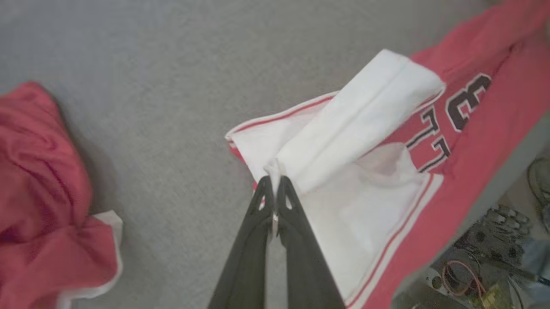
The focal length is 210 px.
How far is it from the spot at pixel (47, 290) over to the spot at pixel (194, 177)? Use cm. about 12 cm
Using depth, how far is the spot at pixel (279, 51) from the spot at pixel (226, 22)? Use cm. about 6 cm
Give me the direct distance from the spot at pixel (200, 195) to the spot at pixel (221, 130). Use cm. about 6 cm
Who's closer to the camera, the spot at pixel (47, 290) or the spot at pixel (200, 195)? the spot at pixel (47, 290)
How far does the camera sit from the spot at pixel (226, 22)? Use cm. about 21 cm
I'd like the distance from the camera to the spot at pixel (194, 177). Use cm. about 19 cm
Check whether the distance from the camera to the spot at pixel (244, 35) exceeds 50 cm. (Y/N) N
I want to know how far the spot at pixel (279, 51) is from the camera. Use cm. about 21 cm
